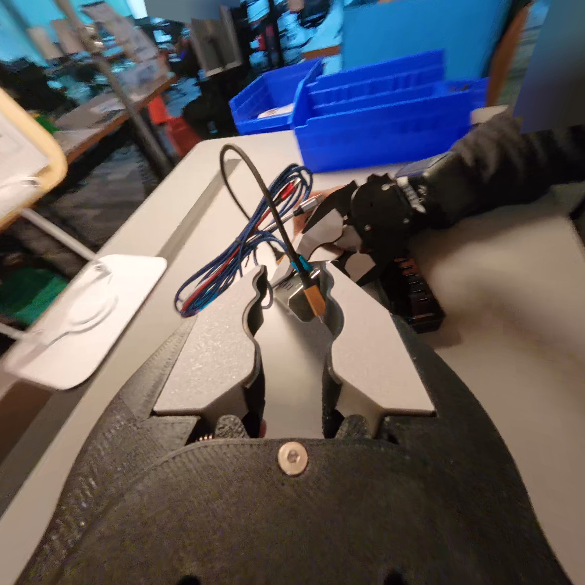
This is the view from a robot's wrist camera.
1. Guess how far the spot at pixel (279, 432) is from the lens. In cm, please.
24.4 cm.
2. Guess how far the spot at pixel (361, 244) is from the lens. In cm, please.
25.6 cm.
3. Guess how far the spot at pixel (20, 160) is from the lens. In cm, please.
32.5 cm.
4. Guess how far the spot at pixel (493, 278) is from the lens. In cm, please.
29.3 cm.
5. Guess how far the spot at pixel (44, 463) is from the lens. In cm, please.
27.0 cm.
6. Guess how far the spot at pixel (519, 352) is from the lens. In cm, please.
24.3 cm.
